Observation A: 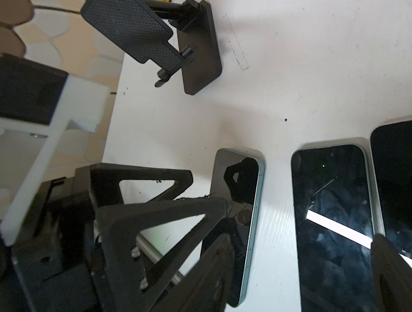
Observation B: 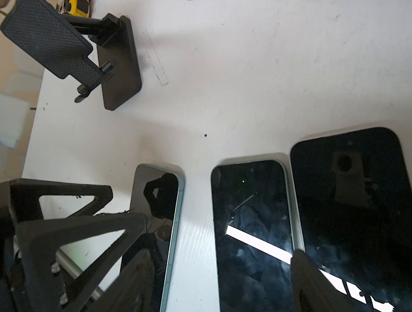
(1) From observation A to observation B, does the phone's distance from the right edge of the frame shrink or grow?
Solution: grow
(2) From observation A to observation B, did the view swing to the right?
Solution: yes
